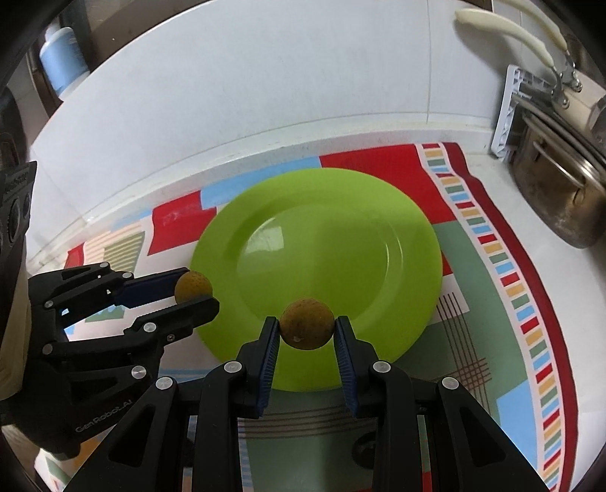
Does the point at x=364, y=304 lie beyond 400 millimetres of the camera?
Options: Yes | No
No

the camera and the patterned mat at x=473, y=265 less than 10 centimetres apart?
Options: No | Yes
No

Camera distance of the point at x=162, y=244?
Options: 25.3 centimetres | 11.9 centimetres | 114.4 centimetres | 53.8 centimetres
25.3 centimetres

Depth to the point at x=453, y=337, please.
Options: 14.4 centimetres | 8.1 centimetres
14.4 centimetres

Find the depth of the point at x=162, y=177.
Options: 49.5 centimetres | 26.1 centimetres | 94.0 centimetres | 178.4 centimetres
26.1 centimetres

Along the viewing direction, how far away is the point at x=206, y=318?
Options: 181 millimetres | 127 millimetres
127 millimetres

